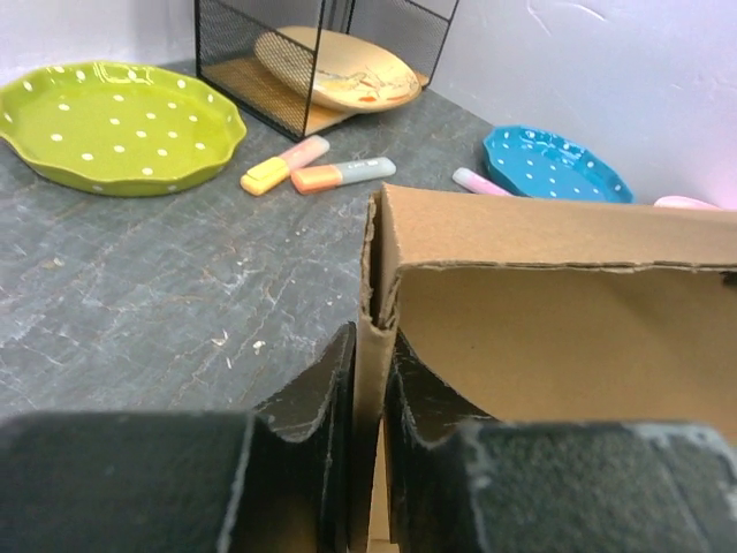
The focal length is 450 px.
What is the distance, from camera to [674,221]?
0.381ft

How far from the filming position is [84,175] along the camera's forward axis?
0.326 m

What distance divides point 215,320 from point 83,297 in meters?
0.083

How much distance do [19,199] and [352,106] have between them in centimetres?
31.7

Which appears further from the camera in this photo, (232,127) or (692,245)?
(232,127)

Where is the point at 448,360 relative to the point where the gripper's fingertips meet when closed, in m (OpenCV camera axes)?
(0.027, 0.010, 0.006)

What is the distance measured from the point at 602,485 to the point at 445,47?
0.716 metres

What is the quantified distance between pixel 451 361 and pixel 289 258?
22.9 centimetres

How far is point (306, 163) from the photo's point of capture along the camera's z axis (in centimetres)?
44.3

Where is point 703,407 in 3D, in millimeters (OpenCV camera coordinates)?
(124, 49, 169)

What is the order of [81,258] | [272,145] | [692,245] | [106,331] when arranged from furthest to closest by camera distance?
[272,145]
[81,258]
[106,331]
[692,245]

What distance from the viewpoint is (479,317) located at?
15.5 cm

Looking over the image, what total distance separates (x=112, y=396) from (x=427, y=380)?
225 mm

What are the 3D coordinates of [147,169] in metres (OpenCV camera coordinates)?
(-0.188, -0.089, 0.371)

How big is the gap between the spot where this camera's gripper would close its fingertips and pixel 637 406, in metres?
0.103

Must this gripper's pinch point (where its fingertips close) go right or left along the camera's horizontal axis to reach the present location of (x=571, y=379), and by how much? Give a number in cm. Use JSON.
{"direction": "right", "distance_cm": 7.2}

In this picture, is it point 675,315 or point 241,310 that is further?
point 241,310

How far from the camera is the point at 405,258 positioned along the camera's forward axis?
82 millimetres

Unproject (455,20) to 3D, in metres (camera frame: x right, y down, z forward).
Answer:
(0.113, -0.362, 0.629)

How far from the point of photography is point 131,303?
0.962 ft

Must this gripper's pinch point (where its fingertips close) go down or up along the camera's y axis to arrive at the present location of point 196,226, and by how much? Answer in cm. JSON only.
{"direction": "up", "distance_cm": 5.9}

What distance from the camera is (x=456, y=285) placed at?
153 mm

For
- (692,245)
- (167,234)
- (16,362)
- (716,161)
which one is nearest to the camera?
(692,245)

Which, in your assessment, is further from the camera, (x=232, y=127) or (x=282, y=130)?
(x=282, y=130)

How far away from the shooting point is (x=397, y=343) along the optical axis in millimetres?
123

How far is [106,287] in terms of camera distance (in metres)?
0.296
